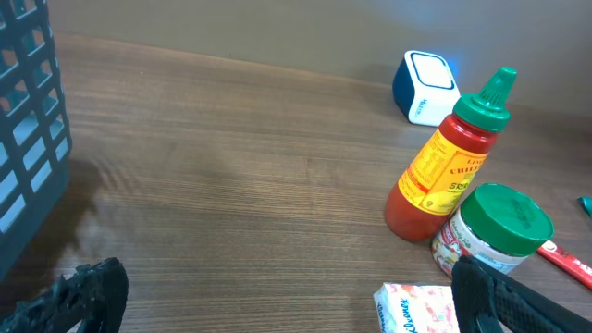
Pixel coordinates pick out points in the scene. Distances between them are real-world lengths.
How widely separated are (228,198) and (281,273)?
100 millimetres

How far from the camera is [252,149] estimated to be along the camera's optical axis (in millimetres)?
386

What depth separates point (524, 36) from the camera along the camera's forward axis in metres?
0.590

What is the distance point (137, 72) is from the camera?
0.475 meters

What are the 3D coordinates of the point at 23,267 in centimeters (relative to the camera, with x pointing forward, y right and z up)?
(22.8, -20.9, -7.7)

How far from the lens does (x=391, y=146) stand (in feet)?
1.493

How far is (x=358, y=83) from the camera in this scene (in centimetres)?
60.7

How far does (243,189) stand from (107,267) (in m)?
0.251

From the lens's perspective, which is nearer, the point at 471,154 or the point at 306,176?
the point at 471,154

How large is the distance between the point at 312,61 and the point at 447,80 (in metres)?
0.251

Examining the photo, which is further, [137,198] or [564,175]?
[564,175]

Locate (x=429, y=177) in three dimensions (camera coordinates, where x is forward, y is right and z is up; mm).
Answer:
(272, 121, -9)

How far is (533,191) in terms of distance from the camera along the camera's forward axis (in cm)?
43.6

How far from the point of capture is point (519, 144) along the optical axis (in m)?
0.543

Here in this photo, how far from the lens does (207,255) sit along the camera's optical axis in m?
0.264

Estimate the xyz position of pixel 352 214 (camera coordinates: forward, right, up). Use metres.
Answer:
(0.335, 0.063, -0.052)

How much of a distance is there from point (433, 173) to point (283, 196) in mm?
155

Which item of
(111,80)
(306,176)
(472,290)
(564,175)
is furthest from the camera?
(564,175)

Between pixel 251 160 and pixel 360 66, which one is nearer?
pixel 251 160

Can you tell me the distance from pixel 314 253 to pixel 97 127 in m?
0.300

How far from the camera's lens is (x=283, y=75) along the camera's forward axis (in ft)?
1.858

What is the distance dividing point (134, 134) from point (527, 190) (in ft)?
1.798

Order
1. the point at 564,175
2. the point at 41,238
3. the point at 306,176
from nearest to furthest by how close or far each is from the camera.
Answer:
1. the point at 41,238
2. the point at 306,176
3. the point at 564,175
